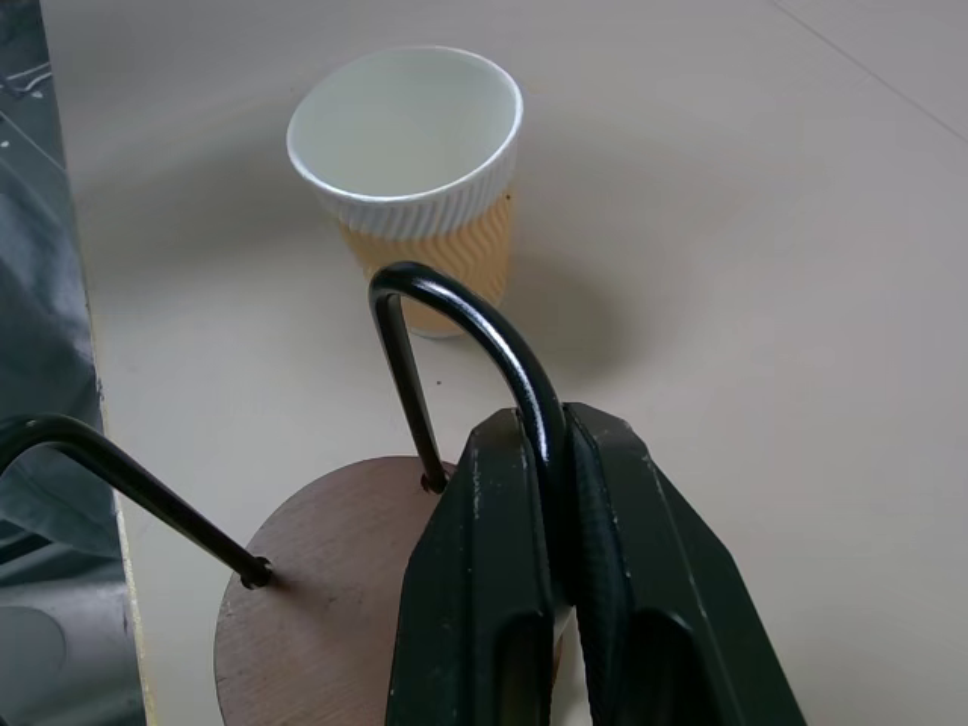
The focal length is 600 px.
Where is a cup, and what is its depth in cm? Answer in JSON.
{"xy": [401, 142], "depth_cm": 22.1}
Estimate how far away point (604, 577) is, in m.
0.064
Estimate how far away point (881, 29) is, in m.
0.311
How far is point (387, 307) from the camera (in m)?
0.101
